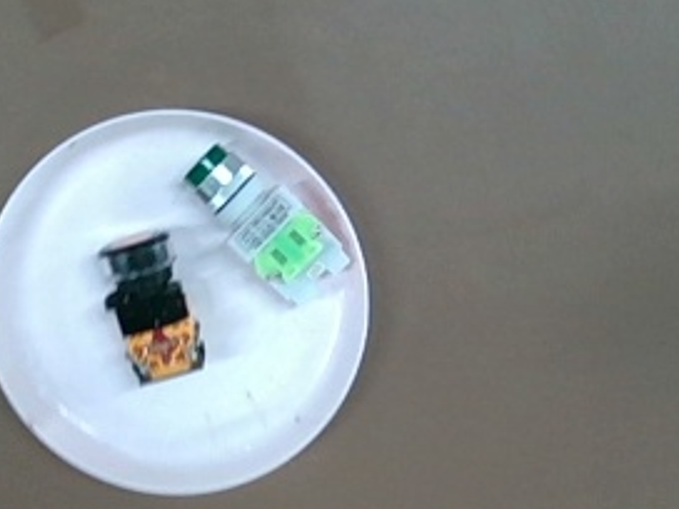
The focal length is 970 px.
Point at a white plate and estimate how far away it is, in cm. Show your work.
Pixel: (205, 432)
Opposite edges: (174, 111), (174, 492)
Size in the image = 492 - 111 = 381 px
True size: about 18.5 cm
Distance = focal length * true size / size in the image = 970 * 18.5 / 381 = 47.1 cm
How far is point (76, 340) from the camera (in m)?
0.476
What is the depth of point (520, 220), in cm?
47.1
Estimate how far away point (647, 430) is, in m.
0.500
